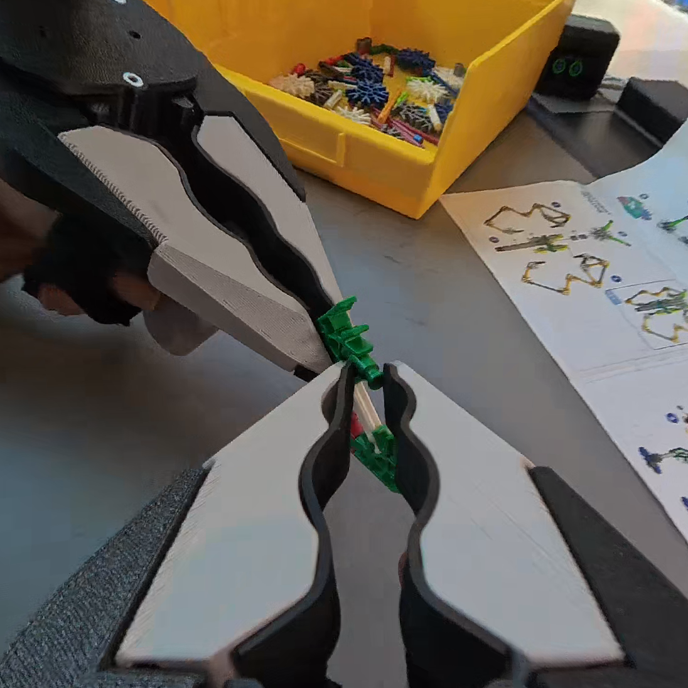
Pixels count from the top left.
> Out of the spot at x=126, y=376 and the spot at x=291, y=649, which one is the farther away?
The spot at x=126, y=376 is farther.
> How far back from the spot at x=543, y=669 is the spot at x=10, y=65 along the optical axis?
by 0.098 meters
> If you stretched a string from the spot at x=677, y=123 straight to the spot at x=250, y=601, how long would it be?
Around 0.601 meters, point to point.
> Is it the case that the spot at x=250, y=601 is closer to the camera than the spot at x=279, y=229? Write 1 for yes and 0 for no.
1
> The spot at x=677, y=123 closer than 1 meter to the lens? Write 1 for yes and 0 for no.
1
